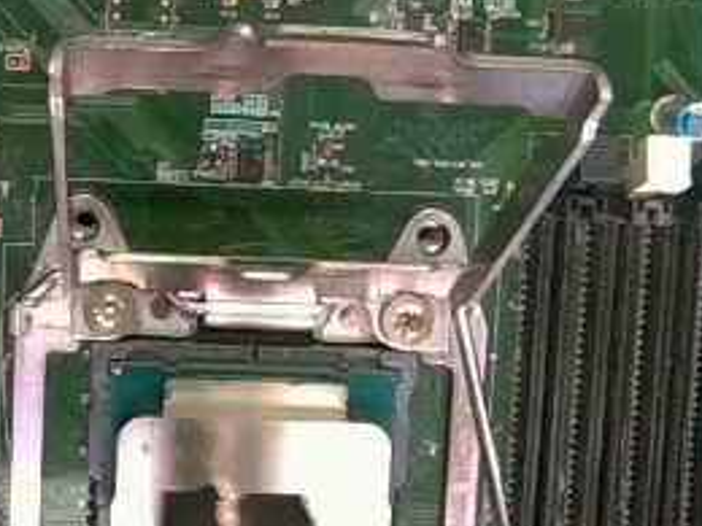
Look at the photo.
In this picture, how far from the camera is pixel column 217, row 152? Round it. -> 7 inches
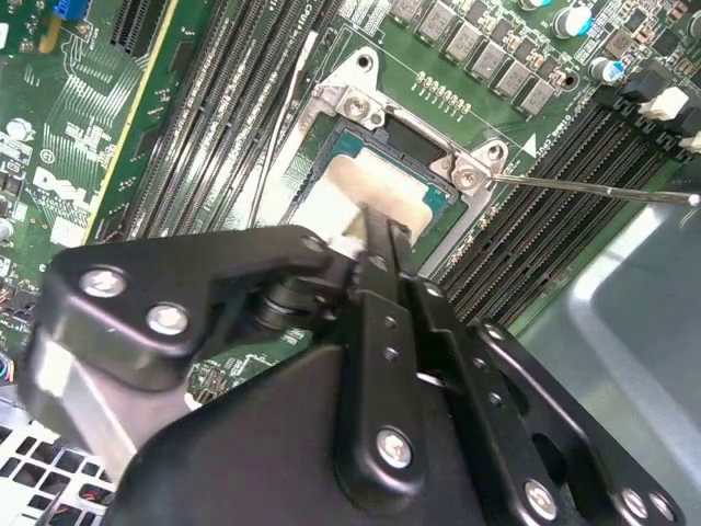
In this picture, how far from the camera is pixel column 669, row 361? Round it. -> 5 inches
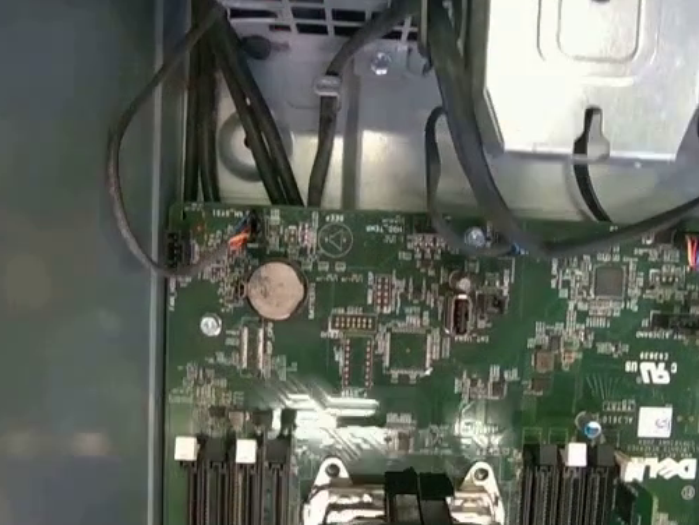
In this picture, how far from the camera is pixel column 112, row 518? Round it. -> 7 inches
